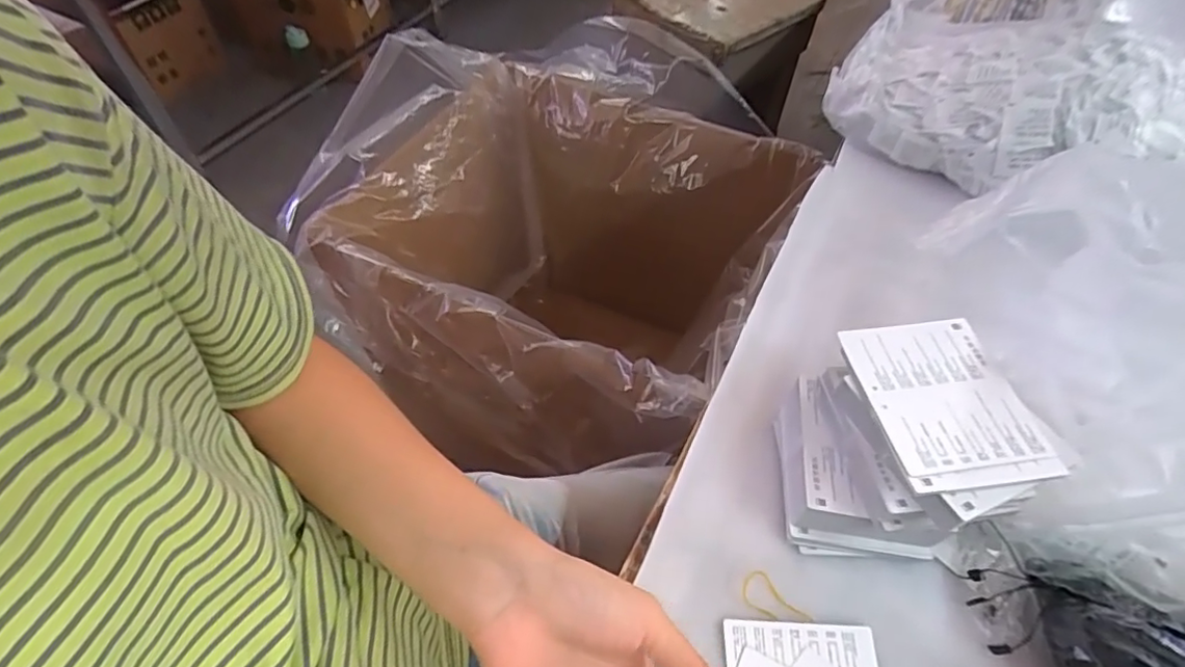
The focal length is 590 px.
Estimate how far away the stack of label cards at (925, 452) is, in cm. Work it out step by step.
Edge pixels: (779, 452), (1074, 454)
Actual size ≈ 19.2 cm
Size in the image = √((1074 − 779)² + (454 − 452)²) = 295 px
Distance from the camera = focal length × actual size / size in the image = 590 × 19.2 / 295 = 38.4 cm
